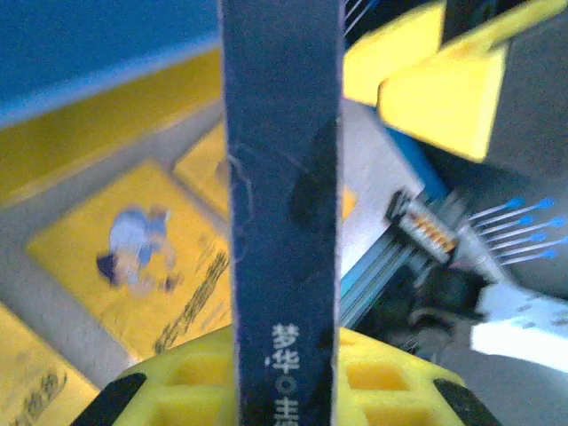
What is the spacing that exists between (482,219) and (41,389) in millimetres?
701

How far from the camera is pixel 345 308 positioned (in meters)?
0.467

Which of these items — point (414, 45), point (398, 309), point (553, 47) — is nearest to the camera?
point (553, 47)

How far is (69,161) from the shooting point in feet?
1.124

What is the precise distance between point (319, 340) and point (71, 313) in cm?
34.1

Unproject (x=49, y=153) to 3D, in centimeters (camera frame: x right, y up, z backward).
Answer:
(-23.0, 5.7, -33.5)

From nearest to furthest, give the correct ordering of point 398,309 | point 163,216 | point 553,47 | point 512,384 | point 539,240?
point 553,47 → point 163,216 → point 398,309 → point 512,384 → point 539,240

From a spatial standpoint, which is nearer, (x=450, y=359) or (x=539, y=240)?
(x=450, y=359)

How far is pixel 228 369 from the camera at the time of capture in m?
0.070

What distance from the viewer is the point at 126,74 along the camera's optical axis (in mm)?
266

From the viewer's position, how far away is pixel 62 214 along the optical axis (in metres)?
0.334

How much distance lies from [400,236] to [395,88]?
1.537ft

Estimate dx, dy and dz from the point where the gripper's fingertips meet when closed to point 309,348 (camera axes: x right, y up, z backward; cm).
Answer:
(0.2, 1.6, 4.7)

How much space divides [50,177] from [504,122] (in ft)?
1.215

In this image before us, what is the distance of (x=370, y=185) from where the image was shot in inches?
22.13

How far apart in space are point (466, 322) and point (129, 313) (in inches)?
13.02

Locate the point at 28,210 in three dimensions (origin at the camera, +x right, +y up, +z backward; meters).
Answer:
(-0.240, 0.002, -0.321)

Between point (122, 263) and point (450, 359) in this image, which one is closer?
point (122, 263)

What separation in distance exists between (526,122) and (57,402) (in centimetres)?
35.6

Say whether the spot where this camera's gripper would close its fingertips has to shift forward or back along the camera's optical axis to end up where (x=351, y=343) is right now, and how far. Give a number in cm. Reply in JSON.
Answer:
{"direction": "back", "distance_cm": 1.7}

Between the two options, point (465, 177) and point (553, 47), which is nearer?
point (553, 47)

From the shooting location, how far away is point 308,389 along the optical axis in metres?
0.047

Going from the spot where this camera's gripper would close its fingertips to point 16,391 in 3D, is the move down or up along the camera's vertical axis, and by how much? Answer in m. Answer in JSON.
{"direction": "down", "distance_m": 0.105}

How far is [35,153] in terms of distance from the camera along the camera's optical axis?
329 mm

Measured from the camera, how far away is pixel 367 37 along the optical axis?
18.3cm

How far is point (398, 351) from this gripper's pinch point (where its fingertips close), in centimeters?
3.2

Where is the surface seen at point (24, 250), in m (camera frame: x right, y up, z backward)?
(-0.235, -0.035, -0.310)
